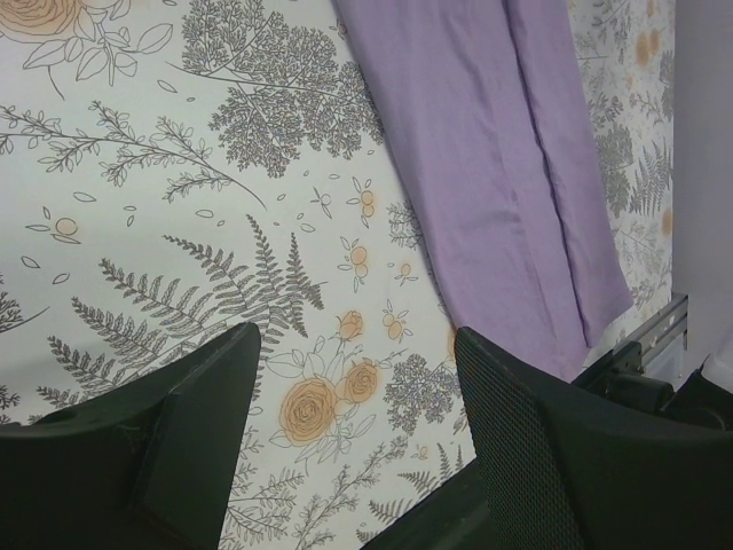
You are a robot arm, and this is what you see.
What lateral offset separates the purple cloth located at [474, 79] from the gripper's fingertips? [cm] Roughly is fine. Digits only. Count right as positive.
9
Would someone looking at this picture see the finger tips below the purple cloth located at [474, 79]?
yes
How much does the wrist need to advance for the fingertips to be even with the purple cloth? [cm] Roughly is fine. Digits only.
25
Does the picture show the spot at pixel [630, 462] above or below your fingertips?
below
